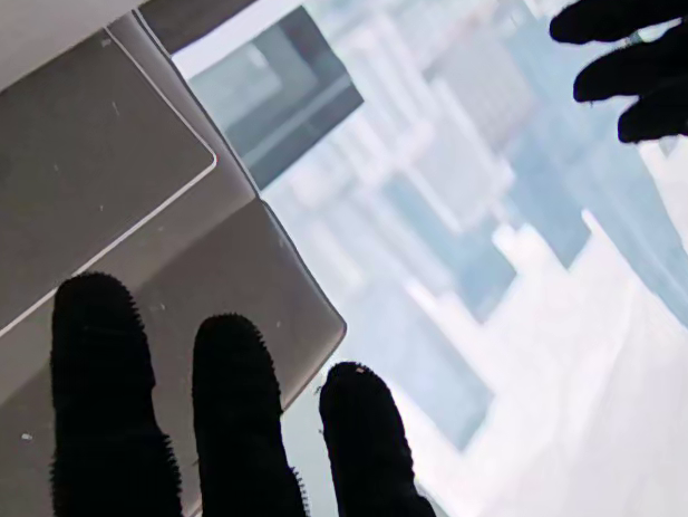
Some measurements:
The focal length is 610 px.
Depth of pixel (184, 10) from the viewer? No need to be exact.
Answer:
Approx. 0.60 m
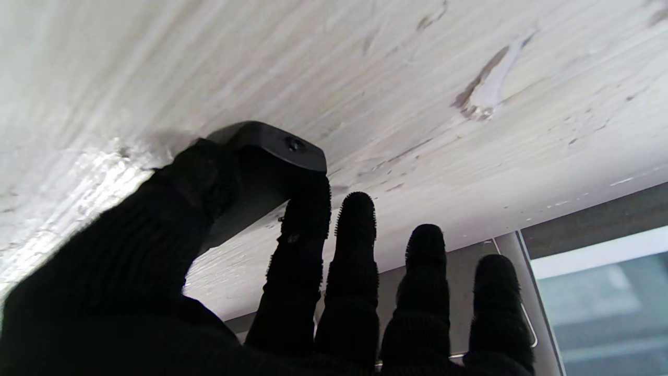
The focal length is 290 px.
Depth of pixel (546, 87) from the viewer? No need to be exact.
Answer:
Approx. 0.11 m
